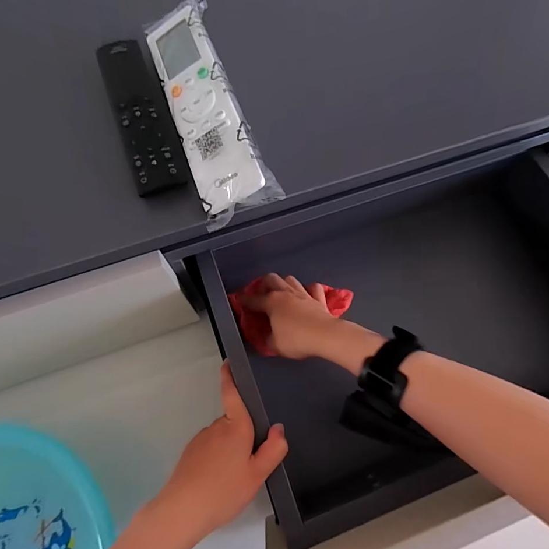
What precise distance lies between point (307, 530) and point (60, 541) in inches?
12.07

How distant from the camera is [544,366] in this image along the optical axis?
1.590 ft

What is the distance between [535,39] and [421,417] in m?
1.449

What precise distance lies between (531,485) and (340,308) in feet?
0.796

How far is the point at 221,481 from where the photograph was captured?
0.259 m

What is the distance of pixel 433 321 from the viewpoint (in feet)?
2.034

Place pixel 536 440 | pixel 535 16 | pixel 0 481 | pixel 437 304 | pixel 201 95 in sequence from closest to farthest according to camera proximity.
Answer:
1. pixel 536 440
2. pixel 201 95
3. pixel 0 481
4. pixel 437 304
5. pixel 535 16

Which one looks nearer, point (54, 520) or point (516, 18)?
point (54, 520)

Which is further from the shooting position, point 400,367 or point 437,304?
point 437,304

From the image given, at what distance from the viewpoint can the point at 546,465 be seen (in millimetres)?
205

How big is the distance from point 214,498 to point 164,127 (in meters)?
0.289

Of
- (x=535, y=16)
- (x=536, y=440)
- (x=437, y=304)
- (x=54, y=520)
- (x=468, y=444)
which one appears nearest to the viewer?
(x=536, y=440)

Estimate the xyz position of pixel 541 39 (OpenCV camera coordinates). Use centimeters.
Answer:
(85.2, -75.2, 114.6)

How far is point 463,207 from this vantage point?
0.533 m

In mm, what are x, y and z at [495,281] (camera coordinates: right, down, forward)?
(331, 11, 525)

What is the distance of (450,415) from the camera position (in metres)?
0.240

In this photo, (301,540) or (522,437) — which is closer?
(522,437)

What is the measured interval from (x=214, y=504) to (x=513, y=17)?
1585mm

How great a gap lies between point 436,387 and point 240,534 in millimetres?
387

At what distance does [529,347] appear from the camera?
0.498 metres

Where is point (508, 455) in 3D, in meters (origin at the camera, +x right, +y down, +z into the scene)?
(0.148, 0.115, 0.218)

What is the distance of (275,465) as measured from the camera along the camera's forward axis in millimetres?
281

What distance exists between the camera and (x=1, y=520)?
387 mm
